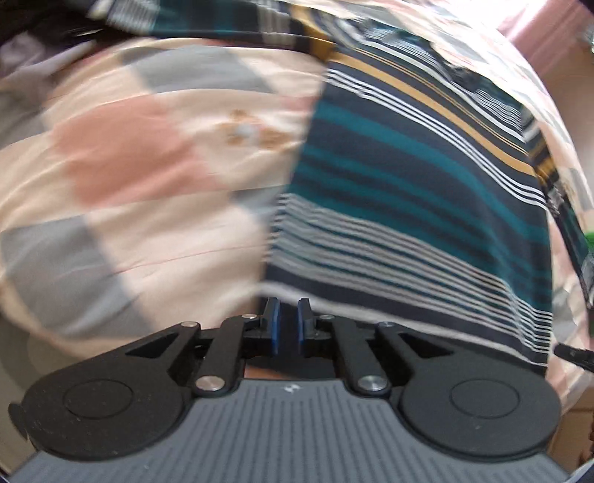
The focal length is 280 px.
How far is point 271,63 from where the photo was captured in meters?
0.313

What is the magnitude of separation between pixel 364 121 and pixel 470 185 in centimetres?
16.2

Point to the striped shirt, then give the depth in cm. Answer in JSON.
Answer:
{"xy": [426, 193], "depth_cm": 27.7}

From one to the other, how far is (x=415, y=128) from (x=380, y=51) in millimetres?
184

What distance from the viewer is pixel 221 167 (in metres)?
0.247

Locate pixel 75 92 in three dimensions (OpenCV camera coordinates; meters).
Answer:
(-0.266, -0.177, 0.224)

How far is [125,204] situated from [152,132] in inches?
3.01

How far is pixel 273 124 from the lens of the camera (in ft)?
0.903

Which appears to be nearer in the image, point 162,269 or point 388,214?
point 162,269

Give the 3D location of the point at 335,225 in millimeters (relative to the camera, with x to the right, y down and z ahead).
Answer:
(39, -11, 251)

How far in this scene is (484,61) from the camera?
538mm

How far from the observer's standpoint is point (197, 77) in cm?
26.7

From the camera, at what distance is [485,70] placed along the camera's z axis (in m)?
0.504

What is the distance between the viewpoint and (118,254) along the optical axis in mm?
202

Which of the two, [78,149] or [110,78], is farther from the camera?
[110,78]

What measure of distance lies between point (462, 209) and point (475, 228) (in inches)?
1.11

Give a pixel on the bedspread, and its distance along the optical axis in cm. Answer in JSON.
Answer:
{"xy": [130, 193], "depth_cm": 21.8}

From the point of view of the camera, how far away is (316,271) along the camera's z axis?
23.7 centimetres

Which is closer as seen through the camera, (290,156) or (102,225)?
(102,225)
